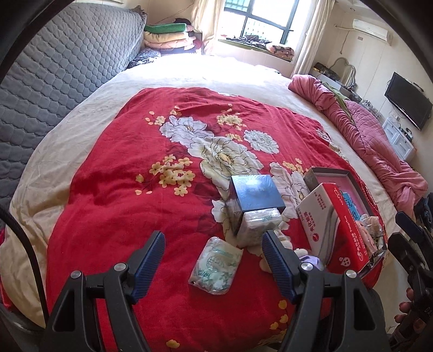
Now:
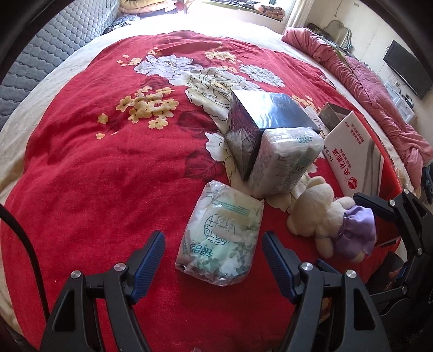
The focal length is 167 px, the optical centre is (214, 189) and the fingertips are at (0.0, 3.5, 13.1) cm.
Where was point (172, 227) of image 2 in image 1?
[188, 260]
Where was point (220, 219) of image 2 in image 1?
[216, 259]
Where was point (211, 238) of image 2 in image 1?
[210, 268]
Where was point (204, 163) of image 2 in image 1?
[209, 223]
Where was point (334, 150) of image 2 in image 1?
[305, 212]
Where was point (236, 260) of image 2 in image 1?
[222, 281]
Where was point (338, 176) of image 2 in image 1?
[306, 231]
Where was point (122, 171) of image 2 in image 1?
[158, 224]
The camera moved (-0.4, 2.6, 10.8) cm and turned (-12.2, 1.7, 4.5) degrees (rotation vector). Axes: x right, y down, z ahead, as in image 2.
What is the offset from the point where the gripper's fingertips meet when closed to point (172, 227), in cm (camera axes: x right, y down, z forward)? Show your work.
In image 1: (188, 260)
Lens distortion: too large to triangulate
Depth: about 13.7 cm
Right of the camera: about -3.6 cm
Down from the camera: about 3.3 cm
Offset = (right, down, depth) - fingertips = (-3.6, 3.3, 13.7) - (0.0, 3.5, 13.1) = (-3.6, -0.2, 0.6) cm
Is that point where the fingertips would close? maybe
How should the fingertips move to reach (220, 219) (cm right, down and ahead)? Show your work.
In image 1: (216, 259)
Lens distortion: small
Without the rotation = (216, 259) rotated by (12.2, -1.7, -4.5) degrees = (215, 220)
Shift in x = 215 - 220 = -5 px, too small to triangulate
Depth: about 12.7 cm
Right of the camera = (x - centre x) * depth / focal length = (220 - 214) * 12.7 / 167 = 0.5 cm
Down from the camera = (y - centre y) * depth / focal length = (219 - 189) * 12.7 / 167 = 2.3 cm
Offset = (right, down, depth) - fingertips = (0.5, 2.3, 12.7) - (0.0, 3.5, 13.1) = (0.5, -1.2, -0.4) cm
Is that point where the fingertips would close? maybe
